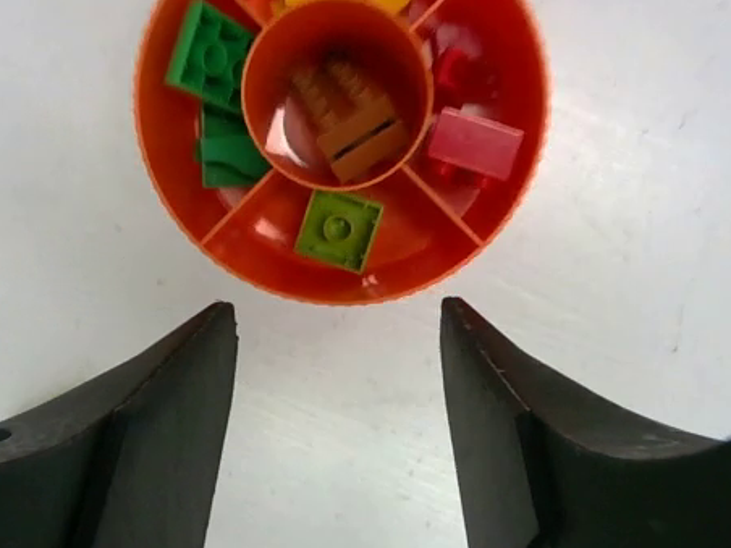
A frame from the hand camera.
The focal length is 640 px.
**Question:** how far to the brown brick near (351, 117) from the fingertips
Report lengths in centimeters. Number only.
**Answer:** 10.7

